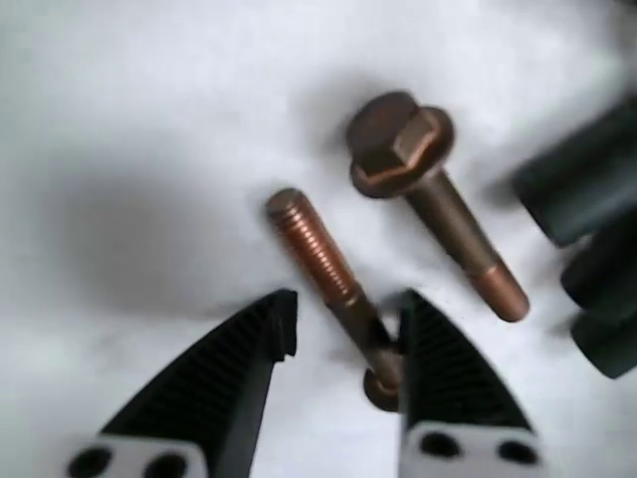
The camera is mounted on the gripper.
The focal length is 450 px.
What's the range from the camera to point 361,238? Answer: Approximately 11.5 centimetres
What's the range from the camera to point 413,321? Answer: Approximately 11.3 centimetres
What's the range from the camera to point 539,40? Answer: Approximately 8.7 centimetres
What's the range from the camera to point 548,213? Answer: Approximately 10.3 centimetres
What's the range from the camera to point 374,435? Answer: Approximately 17.4 centimetres
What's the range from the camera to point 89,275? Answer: Approximately 11.6 centimetres
